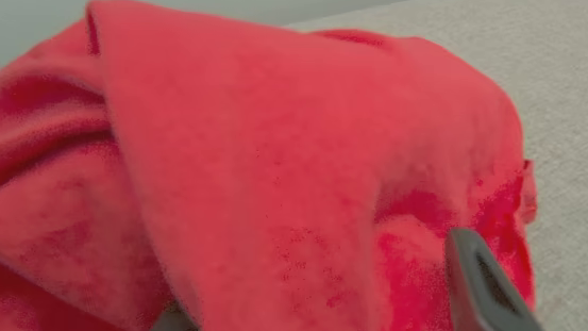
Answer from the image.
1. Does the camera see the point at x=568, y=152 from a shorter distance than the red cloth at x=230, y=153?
No
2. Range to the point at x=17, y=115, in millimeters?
About 106 millimeters
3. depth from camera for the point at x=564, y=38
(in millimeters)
About 370 millimeters
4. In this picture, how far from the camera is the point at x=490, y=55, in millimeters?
About 340 millimeters
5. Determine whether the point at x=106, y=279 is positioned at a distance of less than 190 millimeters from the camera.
Yes
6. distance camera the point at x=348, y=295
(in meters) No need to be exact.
About 0.08 meters
